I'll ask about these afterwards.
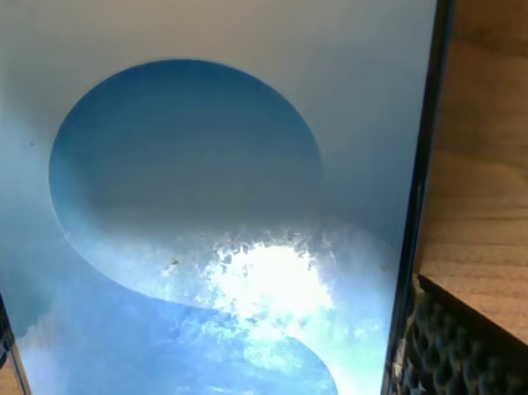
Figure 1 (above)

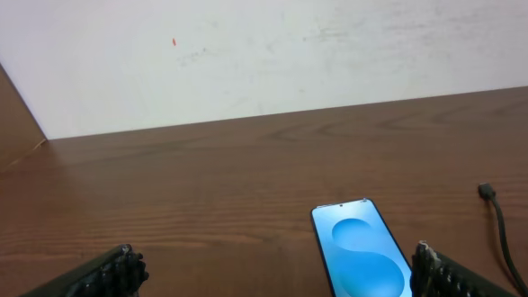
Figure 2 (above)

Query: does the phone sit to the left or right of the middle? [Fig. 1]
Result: left
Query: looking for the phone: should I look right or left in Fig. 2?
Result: right
